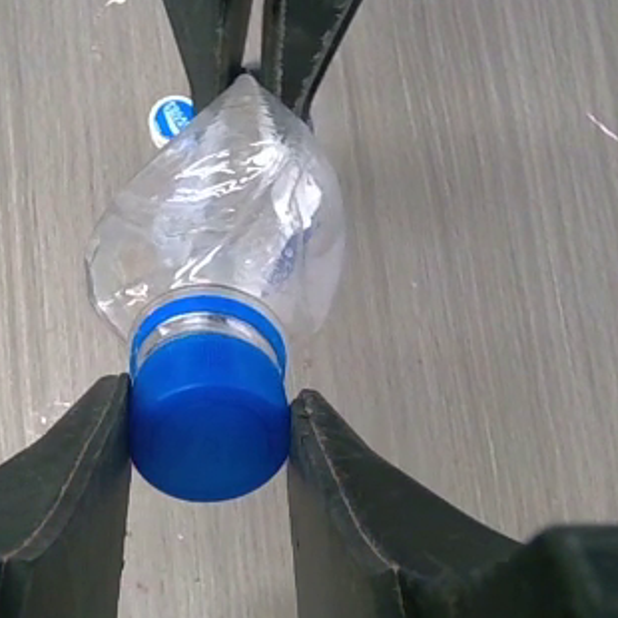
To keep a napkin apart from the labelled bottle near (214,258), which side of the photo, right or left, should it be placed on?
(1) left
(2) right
2
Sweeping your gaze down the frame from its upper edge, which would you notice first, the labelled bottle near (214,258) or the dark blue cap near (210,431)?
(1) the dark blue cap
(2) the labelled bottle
2
